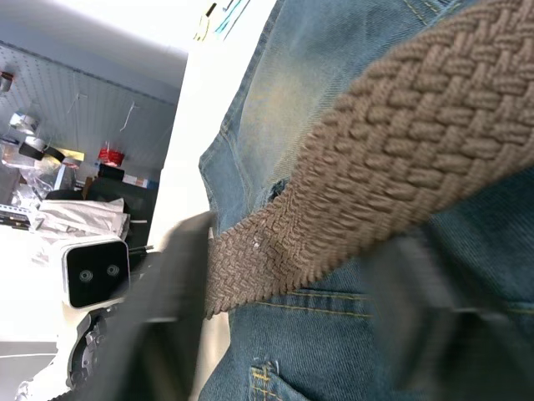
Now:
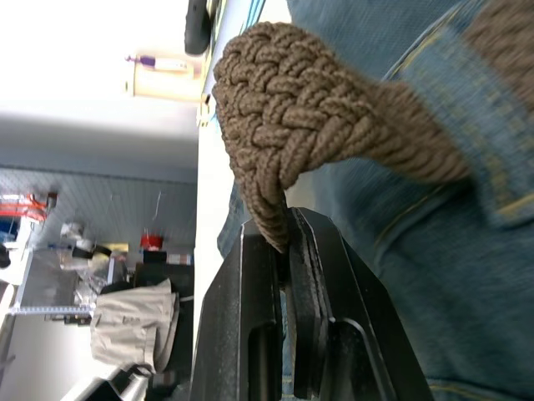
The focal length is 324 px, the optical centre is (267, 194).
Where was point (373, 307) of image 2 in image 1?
on the gripper
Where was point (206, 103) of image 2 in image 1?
[207, 15]
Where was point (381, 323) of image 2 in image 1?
on the gripper
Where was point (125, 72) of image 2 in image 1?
out of view
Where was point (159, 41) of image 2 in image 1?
out of view
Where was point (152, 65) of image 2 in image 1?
out of view
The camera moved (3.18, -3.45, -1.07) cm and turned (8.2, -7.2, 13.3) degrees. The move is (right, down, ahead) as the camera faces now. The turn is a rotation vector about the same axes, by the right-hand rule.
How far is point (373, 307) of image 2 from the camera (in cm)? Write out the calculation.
Same point in image 1: it moves with the camera, so can't triangulate
Depth by eye ~ 6.0 cm
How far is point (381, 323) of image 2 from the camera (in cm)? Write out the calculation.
Same point in image 1: it moves with the camera, so can't triangulate
Depth by eye ~ 5.8 cm
